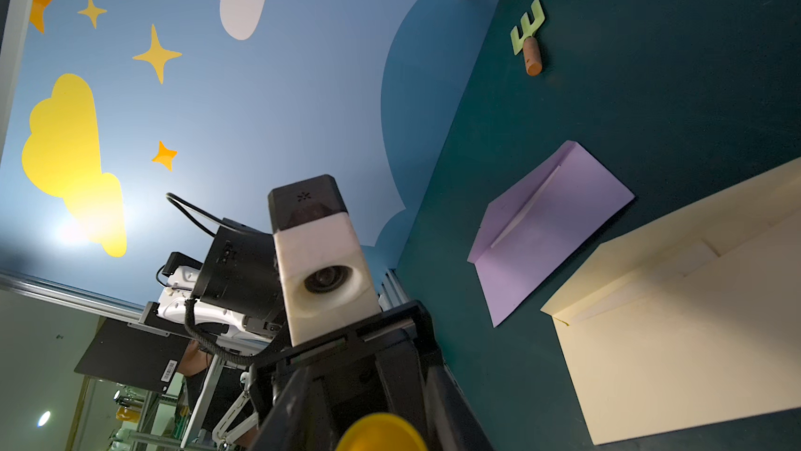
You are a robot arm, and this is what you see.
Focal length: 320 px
Checking alignment with the purple envelope at pixel <540, 220>: does the arm go left or right?
Options: right | left
Answer:
right
The cream envelope at pixel <684, 306> closer than 60 centimetres to the fingertips?
Options: No | Yes
Answer:
Yes
Along the gripper's axis, how far is the purple envelope at pixel <540, 220> ahead of the jaws?
Options: 17.8 centimetres | 49.5 centimetres | 82.6 centimetres | 29.7 centimetres
Answer:
29.7 centimetres
